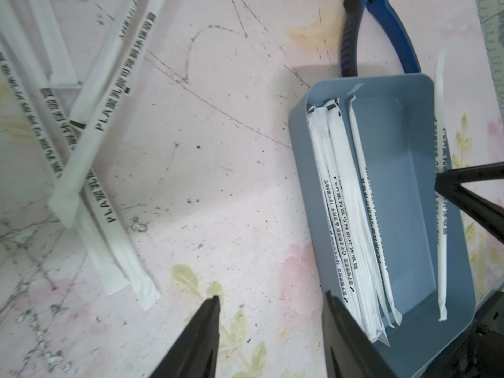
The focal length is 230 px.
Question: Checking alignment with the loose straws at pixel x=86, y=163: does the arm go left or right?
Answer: left

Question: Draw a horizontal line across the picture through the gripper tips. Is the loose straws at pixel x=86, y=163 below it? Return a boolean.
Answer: False

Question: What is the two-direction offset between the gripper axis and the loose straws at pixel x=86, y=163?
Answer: Left 12.9 cm, then up 2.4 cm

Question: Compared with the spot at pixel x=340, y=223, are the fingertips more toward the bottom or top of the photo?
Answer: Bottom

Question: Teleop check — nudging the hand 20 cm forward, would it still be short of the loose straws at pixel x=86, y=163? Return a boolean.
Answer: False

